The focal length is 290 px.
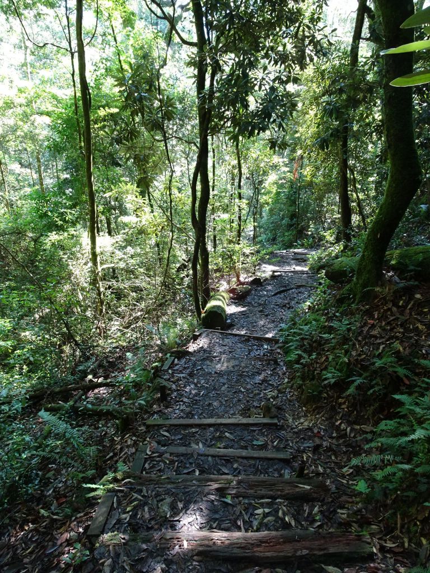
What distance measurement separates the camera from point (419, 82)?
0.47 metres

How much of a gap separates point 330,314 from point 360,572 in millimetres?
3516

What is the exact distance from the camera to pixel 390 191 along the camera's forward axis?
398 cm

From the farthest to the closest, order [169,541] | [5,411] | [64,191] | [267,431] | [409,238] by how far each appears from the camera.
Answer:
[64,191]
[409,238]
[5,411]
[267,431]
[169,541]

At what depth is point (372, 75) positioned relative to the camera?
23.8 ft

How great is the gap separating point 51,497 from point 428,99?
29.5 ft

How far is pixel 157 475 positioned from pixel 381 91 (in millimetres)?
7019

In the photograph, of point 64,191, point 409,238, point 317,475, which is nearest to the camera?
point 317,475

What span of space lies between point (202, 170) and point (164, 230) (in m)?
3.19

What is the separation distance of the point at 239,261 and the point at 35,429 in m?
8.26

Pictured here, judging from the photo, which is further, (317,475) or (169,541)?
(317,475)

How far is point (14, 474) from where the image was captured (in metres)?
2.96

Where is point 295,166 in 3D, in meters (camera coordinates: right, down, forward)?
(5.22, -7.76, 18.97)

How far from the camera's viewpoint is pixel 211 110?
5293 millimetres

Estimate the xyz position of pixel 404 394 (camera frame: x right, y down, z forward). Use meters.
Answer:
(1.95, 1.11, 3.02)

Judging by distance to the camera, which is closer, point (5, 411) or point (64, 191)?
point (5, 411)

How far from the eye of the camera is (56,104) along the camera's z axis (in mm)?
10898

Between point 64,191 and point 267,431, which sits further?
point 64,191

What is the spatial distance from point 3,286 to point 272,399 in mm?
7741

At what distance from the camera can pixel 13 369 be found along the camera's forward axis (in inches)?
220

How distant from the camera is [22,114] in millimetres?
14492

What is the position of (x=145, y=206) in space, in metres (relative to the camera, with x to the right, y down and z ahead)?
(-2.00, -2.29, 8.41)

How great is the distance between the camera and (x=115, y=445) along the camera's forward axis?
3.38 m
